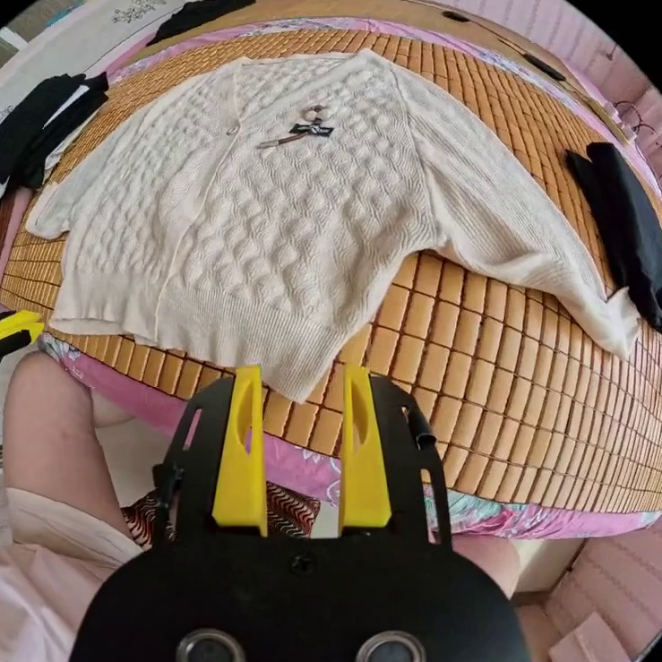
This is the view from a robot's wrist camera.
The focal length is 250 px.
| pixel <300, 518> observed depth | 16.3 in |
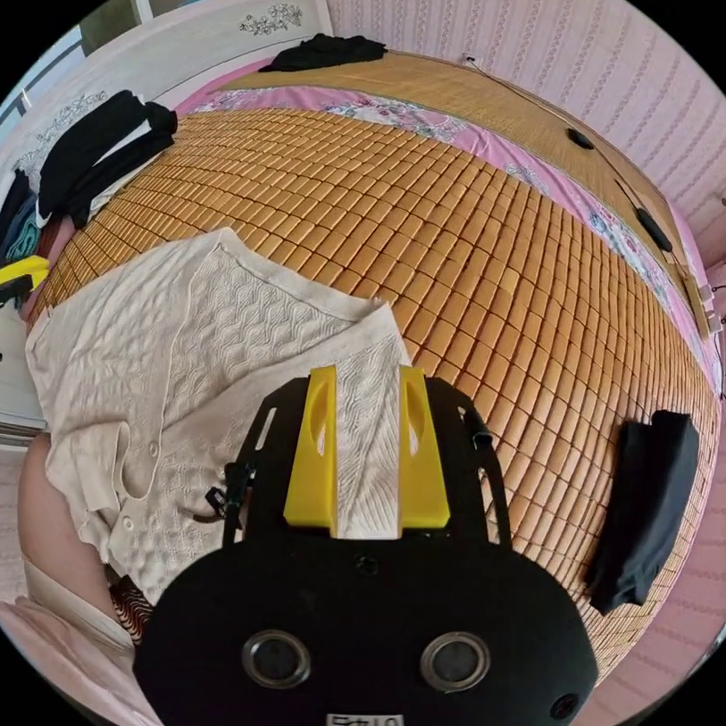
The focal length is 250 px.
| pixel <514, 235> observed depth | 10.9 in |
